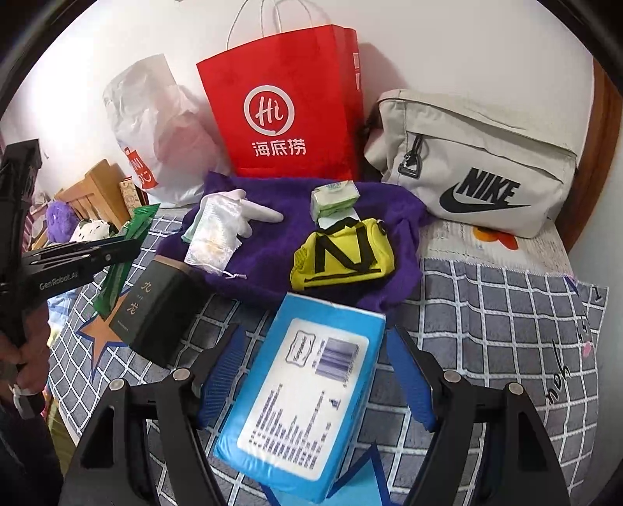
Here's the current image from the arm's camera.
distance camera the surface at (352, 118)
Report lengths in cm. No need to be exact.
Answer:
30 cm
distance from camera to the surface at (320, 389)? Report lengths in cm. No need to be exact.
Answer:
15 cm
Along the viewing direction, how far away is the surface at (431, 368)? Report lengths in cm. No need to be exact.
Answer:
7 cm
Of the surface at (250, 214) and the surface at (164, 234), which is a longer way from the camera?
Answer:
the surface at (164, 234)
